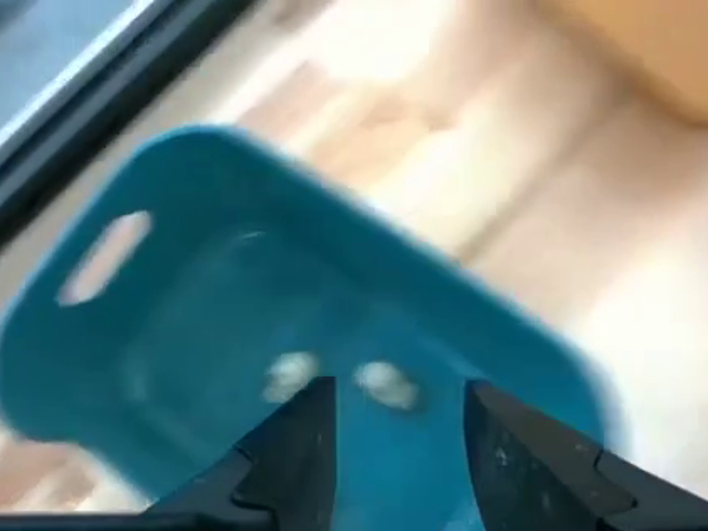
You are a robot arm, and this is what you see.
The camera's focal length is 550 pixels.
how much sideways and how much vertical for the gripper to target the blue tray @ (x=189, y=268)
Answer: left by 0.070 m, up by 0.001 m
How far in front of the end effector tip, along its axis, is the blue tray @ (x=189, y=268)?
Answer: ~0.095 m
